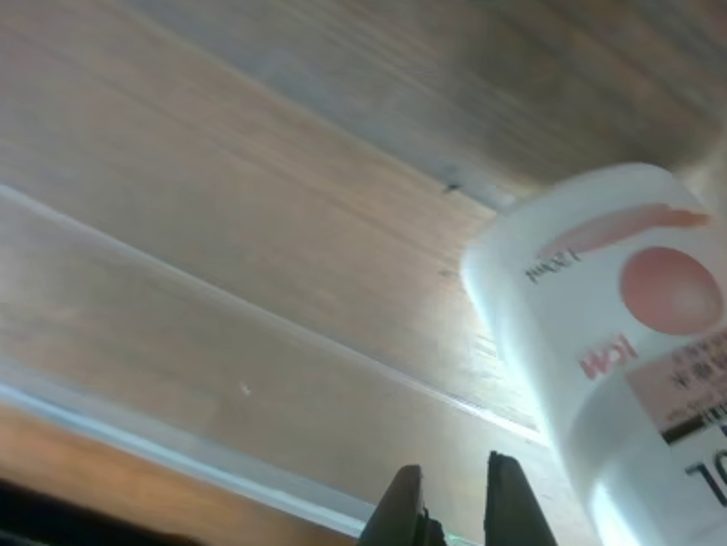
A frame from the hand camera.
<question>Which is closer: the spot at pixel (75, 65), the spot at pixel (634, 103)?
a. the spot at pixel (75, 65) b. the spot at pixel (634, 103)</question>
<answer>b.</answer>
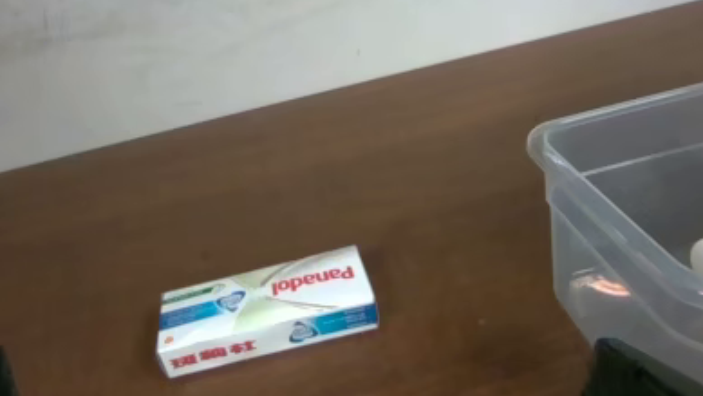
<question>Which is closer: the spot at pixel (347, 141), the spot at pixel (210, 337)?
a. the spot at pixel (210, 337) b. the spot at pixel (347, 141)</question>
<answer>a.</answer>
